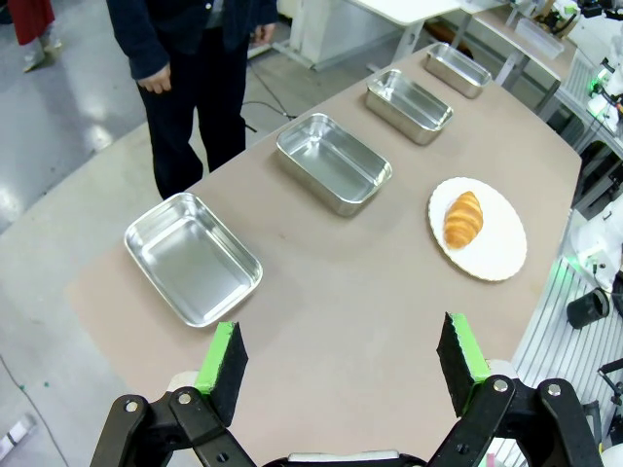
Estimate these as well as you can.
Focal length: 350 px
> Measure how far the surface at x=235, y=191 and the surface at x=573, y=257 are from each other. [inches]
36.4 inches.
> Can you tell how far the surface at x=596, y=257 is from the camera, in inches?
30.8 inches.
> How far would I have to move to get from the surface at x=274, y=268 to the surface at x=596, y=257 in a straight line, in inches?
36.0 inches.
> How far does the surface at x=573, y=257 lie from the point of view of this shot, in inches?
32.2 inches.
